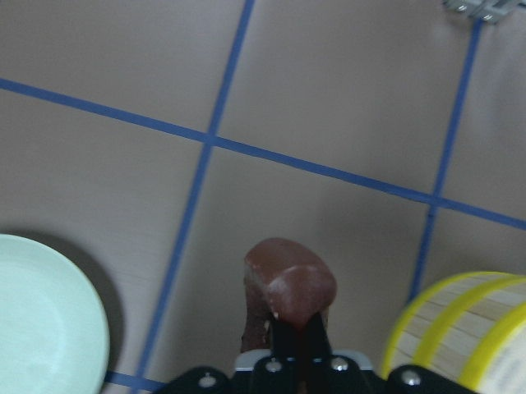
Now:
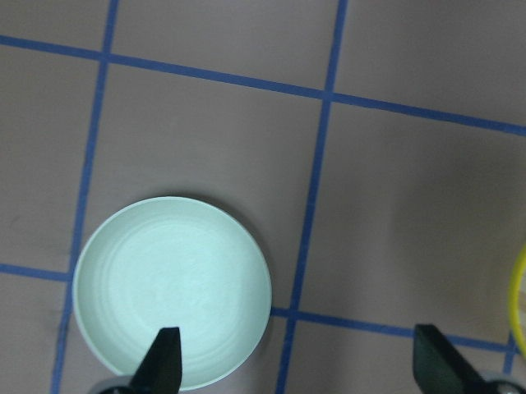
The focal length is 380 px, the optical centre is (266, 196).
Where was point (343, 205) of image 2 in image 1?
[217, 260]
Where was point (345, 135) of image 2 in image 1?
[226, 182]
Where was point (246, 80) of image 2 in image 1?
[120, 114]
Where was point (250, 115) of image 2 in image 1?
[121, 152]
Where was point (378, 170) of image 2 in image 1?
[259, 223]
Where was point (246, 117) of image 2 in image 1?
[117, 154]
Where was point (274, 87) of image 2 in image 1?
[151, 124]
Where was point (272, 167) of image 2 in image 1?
[140, 212]
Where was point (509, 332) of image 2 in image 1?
out of view
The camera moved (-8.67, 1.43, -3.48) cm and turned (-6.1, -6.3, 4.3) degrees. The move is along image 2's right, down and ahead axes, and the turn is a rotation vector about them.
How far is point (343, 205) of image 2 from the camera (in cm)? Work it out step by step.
Match in image 1: (217, 260)
Lens distortion: small
Corrected for the turn = (217, 260) rotated by (6.1, 6.3, -4.3) degrees = (263, 221)
Disparity in x = 263 - 343 = -80 px
Pixels from centre = 263 - 266 = -3 px
Depth = (focal length × move right - pixels from centre × move ahead) / disparity = (380 × (-8.67) - (-3) × (-3.48)) / (-80) = (-3294.6 - 10.44) / (-80) = -3305.04 / (-80) = 41.3 cm
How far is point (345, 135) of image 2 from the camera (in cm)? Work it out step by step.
Match in image 1: (226, 182)
Lens distortion: small
Corrected for the turn = (226, 182) rotated by (6.1, 6.3, -4.3) degrees = (265, 143)
Disparity in x = 265 - 345 = -80 px
Pixels from centre = 265 - 266 = -1 px
Depth = (focal length × move right - pixels from centre × move ahead) / disparity = (380 × (-8.67) - (-1) × (-3.48)) / (-80) = (-3294.6 - 3.48) / (-80) = -3298.08 / (-80) = 41.2 cm
